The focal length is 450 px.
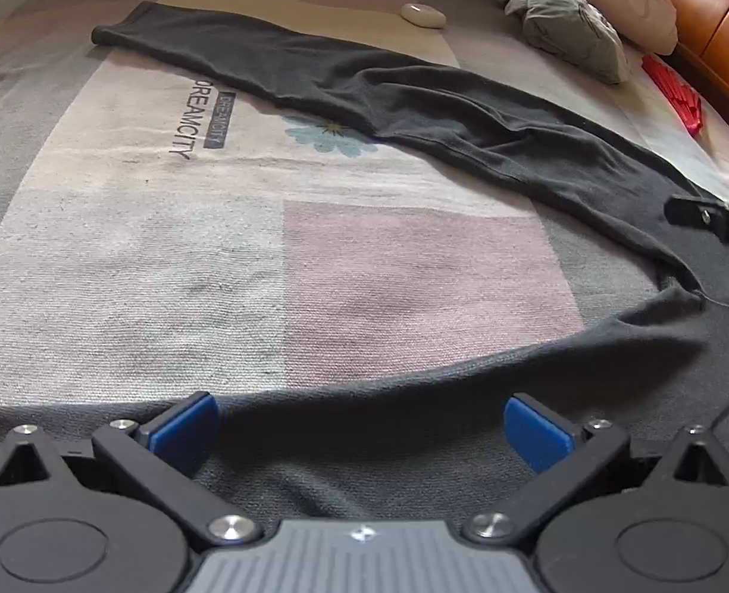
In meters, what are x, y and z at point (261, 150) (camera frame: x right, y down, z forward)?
(-0.068, -0.096, 0.276)

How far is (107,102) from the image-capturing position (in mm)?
275

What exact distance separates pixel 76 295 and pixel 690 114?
0.82 meters

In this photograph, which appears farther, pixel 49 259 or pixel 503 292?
pixel 503 292

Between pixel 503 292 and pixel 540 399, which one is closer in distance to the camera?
pixel 540 399

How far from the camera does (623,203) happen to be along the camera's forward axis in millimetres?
326

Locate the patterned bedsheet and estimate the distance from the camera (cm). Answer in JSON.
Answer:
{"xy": [159, 248], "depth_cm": 21.2}

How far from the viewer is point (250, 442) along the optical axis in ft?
0.54

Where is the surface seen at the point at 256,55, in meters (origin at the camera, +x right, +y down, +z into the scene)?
(-0.095, -0.213, 0.344)

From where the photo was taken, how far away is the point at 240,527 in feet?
0.20

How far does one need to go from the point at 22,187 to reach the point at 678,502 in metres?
0.33

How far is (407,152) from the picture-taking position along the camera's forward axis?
12.04 inches

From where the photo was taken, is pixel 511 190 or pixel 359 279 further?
pixel 511 190

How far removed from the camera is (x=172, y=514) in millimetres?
64

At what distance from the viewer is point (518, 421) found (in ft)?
0.42

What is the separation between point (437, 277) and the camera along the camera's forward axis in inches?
9.48

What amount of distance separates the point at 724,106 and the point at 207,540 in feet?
3.71

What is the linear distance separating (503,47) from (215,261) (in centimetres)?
48.1
